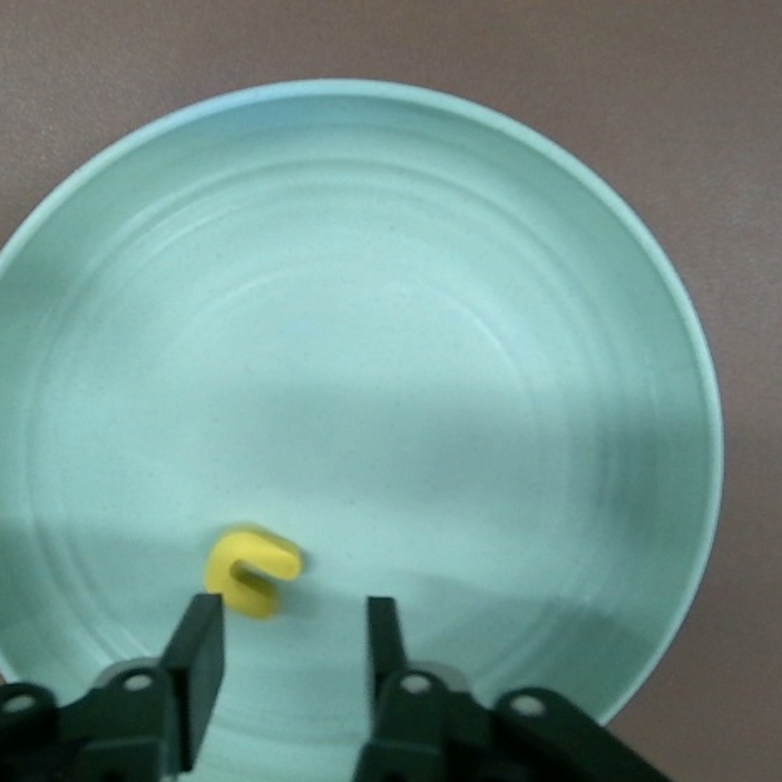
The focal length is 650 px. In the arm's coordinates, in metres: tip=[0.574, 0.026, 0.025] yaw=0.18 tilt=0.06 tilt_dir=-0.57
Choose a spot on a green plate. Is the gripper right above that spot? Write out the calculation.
Green plate: at (469, 299)
Where the gripper would land: (298, 590)
Gap right in the image ~ 0.048 m
Gap up in the image ~ 0.084 m
Image right, in the arm's axes = (cos(yaw), sin(yaw)) = (cos(0.18), sin(0.18)) = (0.984, 0.179)
Image up, in the arm's axes = (-sin(yaw), cos(yaw)) = (-0.179, 0.984)
Move = gap right * image right + gap up * image up = 0.048 * (0.984, 0.179) + 0.084 * (-0.179, 0.984) = (0.032, 0.091) m
Goal = tip + move = (0.574, 0.026) + (0.032, 0.091) = (0.606, 0.117) m
Distance to move = sqrt(0.032**2 + 0.091**2) = 0.096 m
Lined up (within 0.02 m)? 0.096 >= 0.02, so no
